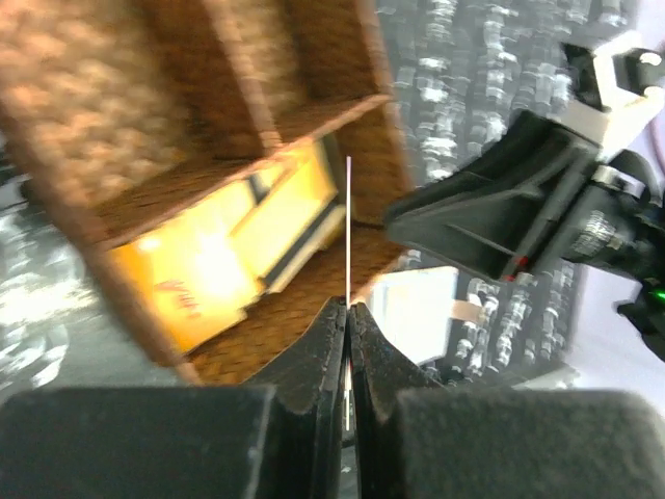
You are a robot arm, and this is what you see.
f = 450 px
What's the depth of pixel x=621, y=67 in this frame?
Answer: About 23.3 centimeters.
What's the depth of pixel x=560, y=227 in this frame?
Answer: About 25.7 centimeters.
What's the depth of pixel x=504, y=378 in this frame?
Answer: About 65.1 centimeters.
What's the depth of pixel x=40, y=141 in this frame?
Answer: About 17.8 centimeters.
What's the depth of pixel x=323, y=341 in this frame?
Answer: About 10.3 centimeters.
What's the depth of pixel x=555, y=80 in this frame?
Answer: About 60.6 centimeters.
